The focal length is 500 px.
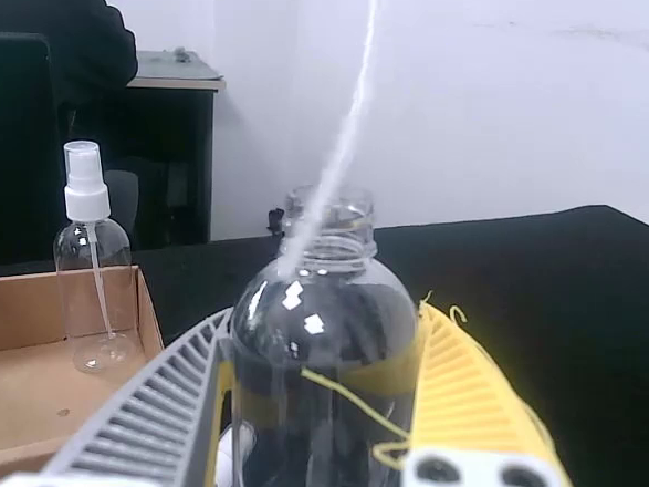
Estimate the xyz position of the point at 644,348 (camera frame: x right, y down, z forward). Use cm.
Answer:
(26.2, 8.5, 42.3)

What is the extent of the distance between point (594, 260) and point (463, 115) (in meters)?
0.472

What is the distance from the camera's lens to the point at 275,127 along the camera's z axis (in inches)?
69.59

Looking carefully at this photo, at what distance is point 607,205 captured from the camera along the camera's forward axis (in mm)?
753

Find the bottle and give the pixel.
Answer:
(324, 374)

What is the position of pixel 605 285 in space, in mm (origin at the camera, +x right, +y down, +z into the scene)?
(284, 42, 521)

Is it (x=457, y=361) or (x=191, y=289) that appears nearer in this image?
(x=457, y=361)

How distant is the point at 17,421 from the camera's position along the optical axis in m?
0.281

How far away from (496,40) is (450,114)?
161mm

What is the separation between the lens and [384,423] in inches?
4.21

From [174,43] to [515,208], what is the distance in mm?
1252

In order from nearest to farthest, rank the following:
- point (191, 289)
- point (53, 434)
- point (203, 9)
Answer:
point (53, 434) < point (191, 289) < point (203, 9)

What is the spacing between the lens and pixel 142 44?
5.269ft

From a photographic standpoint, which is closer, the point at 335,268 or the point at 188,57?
the point at 335,268

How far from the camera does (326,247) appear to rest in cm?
10.8

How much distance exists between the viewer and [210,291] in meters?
0.421

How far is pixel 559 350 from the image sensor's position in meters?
0.406

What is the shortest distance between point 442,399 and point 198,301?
13.18 inches
